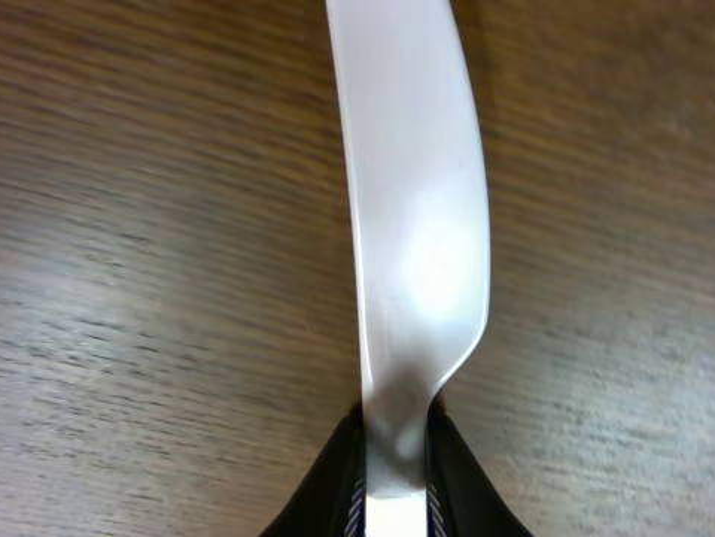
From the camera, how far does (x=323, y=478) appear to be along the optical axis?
0.069 meters

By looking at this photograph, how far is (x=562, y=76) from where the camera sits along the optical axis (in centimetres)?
6.8

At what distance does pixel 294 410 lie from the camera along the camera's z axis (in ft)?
0.312

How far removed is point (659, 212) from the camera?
73 mm

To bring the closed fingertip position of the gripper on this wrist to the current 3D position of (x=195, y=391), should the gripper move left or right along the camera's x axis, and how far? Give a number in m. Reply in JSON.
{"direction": "left", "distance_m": 0.038}

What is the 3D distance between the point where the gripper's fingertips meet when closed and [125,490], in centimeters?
6.0

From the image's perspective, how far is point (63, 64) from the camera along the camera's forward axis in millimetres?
75

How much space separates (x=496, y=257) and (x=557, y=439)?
0.041 metres

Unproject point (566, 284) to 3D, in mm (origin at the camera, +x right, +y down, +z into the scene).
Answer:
(36, 3, 80)

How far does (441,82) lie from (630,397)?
2.65 inches

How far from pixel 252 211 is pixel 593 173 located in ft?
0.179

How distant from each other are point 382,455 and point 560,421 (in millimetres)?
36

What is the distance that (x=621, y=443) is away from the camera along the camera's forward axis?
0.091m

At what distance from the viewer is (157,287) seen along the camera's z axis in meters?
0.088

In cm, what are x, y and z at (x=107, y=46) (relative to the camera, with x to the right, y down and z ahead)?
(-3.6, -3.2, 7.3)

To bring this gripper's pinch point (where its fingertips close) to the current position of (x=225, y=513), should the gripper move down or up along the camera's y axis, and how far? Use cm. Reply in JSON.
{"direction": "down", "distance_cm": 2.0}

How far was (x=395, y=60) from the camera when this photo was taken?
2.67 inches

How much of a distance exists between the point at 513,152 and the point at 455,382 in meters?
0.043

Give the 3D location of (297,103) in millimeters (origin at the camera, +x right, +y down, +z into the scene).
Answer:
(-9, -25, 73)

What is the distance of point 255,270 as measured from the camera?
0.084m

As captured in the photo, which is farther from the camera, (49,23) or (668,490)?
(668,490)

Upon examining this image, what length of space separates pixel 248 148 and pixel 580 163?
5.1 centimetres

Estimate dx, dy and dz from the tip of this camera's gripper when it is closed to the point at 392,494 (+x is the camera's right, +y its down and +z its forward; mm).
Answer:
(0, 13, 6)
